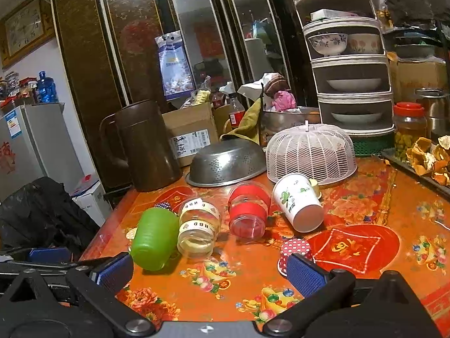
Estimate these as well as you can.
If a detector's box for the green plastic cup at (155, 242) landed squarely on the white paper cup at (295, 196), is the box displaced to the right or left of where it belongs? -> right
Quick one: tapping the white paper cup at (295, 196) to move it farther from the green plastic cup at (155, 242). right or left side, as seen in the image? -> left
